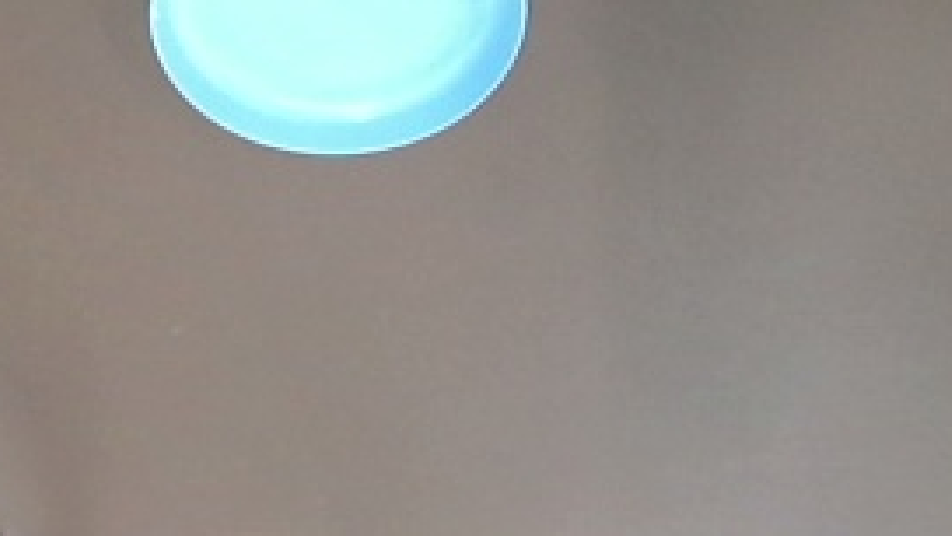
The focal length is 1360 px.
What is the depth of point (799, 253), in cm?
86.9
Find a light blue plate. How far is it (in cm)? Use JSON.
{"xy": [341, 8], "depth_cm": 69.0}
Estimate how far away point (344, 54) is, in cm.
71.7
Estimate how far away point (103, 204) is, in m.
0.833
